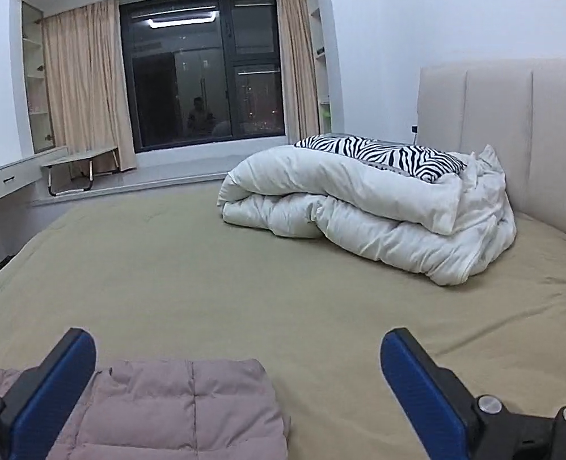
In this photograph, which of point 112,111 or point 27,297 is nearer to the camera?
point 27,297

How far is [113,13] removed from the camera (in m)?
2.363

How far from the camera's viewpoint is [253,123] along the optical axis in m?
3.184

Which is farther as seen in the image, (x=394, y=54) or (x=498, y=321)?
(x=394, y=54)

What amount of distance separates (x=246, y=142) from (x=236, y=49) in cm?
90.4

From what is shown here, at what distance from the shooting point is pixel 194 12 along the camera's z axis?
269.1cm

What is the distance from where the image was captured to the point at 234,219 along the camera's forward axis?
3.897ft

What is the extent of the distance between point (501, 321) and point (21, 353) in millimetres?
894

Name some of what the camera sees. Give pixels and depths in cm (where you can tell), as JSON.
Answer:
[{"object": "jacket", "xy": [179, 448], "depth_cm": 29.5}, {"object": "dark window", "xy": [202, 68]}]

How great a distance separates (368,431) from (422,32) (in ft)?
6.689

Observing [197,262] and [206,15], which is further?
[206,15]

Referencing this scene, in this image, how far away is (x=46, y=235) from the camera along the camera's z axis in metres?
1.167

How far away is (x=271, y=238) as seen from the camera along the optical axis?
106.2 cm

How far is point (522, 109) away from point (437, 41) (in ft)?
2.543

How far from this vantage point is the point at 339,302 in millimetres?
691

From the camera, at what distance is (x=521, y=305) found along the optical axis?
59.1cm

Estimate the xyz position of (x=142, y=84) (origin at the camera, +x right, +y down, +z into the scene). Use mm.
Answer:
(-1243, -1338, 2792)

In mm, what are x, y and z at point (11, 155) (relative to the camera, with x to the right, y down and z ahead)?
(-1904, -538, 1879)
